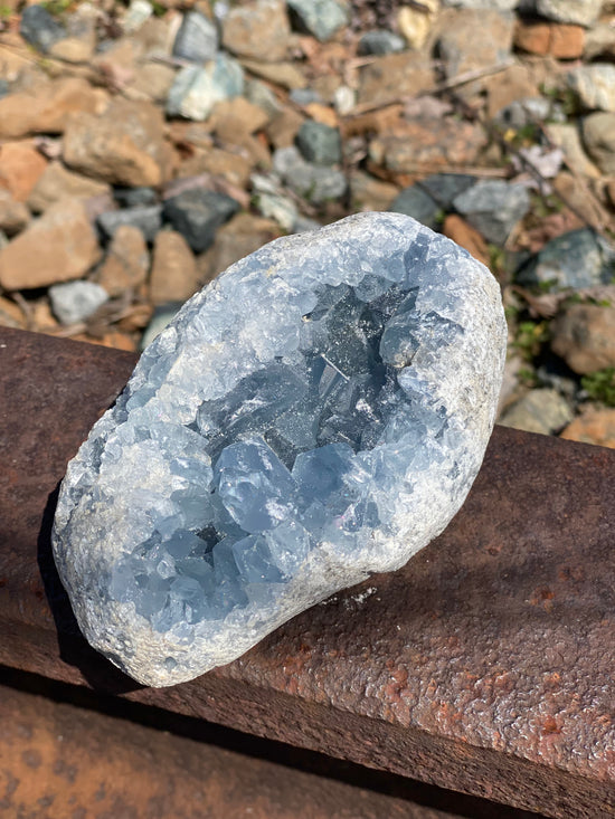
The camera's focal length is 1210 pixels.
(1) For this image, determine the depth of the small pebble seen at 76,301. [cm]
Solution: 43
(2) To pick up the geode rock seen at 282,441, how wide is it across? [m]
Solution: 0.07
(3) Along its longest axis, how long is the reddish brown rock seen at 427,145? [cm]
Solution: 5
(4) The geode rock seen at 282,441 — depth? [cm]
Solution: 25
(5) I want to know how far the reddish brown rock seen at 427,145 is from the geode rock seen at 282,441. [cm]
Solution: 27
